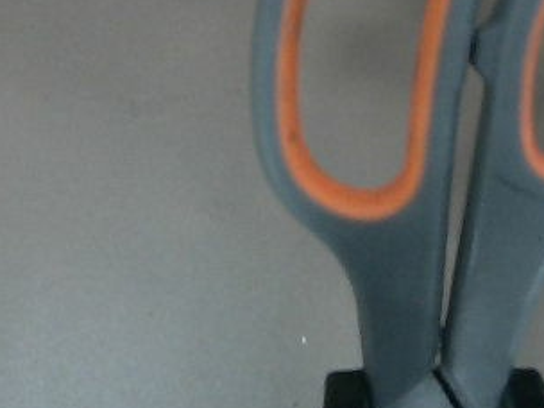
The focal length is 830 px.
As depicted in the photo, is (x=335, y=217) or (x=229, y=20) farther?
(x=229, y=20)

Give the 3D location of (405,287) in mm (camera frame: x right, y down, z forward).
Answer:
(23, 14, 144)

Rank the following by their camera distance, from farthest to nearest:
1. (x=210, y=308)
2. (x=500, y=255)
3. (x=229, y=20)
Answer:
(x=210, y=308) → (x=229, y=20) → (x=500, y=255)

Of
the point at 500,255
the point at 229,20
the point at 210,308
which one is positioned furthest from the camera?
the point at 210,308

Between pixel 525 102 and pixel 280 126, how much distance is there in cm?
4.5

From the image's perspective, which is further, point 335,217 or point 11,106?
point 11,106

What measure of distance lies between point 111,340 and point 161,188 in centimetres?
3.9

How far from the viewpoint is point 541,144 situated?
17.6 cm

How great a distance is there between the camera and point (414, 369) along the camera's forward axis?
148 mm

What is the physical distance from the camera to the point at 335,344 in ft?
0.646

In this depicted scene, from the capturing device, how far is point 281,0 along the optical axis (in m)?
0.148

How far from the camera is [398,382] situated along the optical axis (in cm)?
15.0

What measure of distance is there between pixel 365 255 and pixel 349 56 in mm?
49

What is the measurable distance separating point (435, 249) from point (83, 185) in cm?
8.5

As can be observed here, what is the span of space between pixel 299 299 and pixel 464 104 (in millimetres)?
59

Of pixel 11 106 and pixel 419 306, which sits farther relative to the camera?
pixel 11 106

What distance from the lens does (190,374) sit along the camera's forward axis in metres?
0.203

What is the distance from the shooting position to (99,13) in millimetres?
177

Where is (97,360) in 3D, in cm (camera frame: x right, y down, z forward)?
(-4.0, 3.6, 20.4)

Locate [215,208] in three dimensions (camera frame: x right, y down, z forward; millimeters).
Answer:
(-12, 1, 189)

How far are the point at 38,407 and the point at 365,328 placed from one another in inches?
3.76

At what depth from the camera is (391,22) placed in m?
0.170

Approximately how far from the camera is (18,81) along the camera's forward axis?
18.3 cm
